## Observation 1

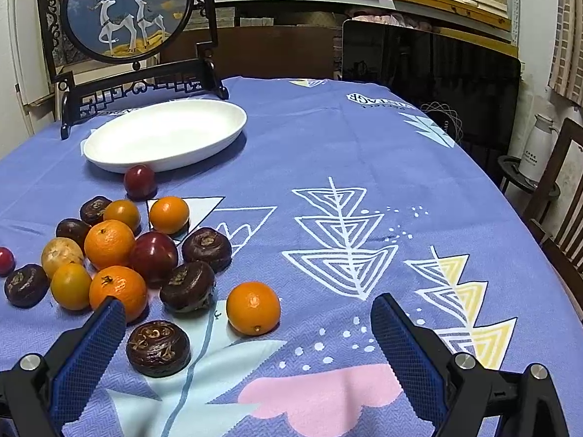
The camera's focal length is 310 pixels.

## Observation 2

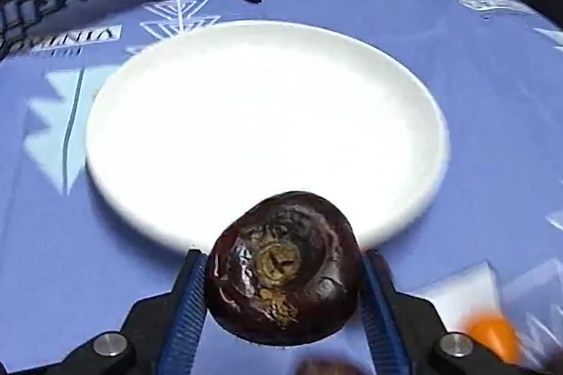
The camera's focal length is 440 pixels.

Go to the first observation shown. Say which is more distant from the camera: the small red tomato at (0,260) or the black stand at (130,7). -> The more distant is the black stand.
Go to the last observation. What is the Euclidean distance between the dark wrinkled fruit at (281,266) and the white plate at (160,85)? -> Somewhere around 27.6 centimetres.
